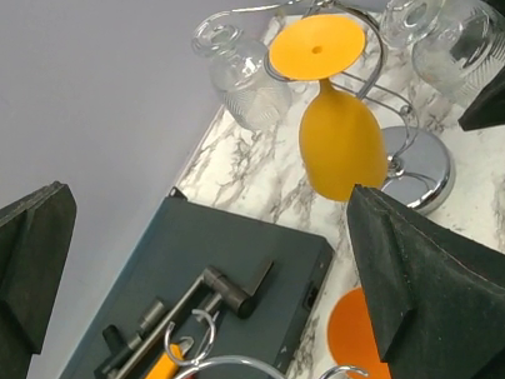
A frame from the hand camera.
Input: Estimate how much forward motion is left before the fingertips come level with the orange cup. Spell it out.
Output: Six centimetres.
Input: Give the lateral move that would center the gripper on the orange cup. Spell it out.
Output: Right: eleven centimetres.
